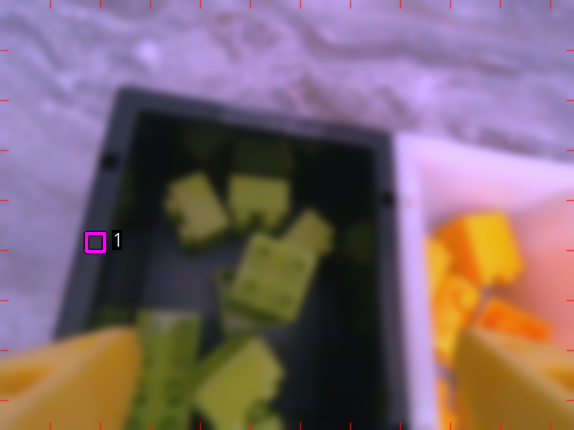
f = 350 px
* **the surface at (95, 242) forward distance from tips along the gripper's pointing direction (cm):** 3.4
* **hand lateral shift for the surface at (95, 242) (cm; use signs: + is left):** 6.8
